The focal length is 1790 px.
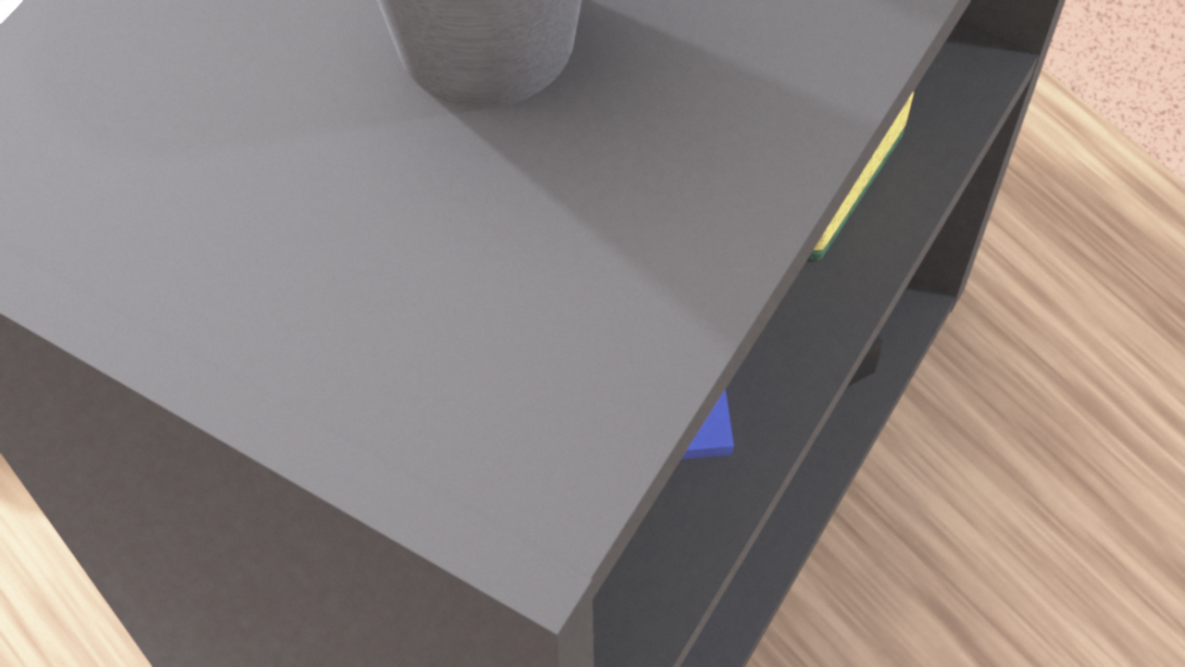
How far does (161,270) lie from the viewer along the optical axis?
0.428 metres

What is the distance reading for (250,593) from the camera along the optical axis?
0.520 metres

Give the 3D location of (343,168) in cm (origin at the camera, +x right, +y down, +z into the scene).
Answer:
(-6.2, -4.1, 44.1)

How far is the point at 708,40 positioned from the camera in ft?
1.508

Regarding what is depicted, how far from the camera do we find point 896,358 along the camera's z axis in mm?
839

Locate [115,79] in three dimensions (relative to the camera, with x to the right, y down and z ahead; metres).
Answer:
(-0.121, -0.065, 0.455)

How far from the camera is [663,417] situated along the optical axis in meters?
0.408

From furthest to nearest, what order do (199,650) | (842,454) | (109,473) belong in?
(842,454)
(199,650)
(109,473)

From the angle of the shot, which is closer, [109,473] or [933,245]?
[109,473]

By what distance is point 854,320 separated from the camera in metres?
0.635

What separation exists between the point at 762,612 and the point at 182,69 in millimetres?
415

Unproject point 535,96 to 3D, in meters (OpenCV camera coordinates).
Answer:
(-0.014, -0.060, 0.451)

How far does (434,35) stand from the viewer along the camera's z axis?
1.380 ft

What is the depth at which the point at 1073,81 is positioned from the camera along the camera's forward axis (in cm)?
205.4

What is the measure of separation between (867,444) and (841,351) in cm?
19.9

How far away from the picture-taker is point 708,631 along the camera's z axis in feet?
2.547

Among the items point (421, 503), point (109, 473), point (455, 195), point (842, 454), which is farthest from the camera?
point (842, 454)

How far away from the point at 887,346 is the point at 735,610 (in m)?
0.151

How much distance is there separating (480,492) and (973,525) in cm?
46.3

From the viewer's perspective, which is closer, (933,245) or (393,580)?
(393,580)

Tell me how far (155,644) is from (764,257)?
1.189 feet

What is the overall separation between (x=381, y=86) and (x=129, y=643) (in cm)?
42.0

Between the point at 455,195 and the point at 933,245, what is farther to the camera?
the point at 933,245
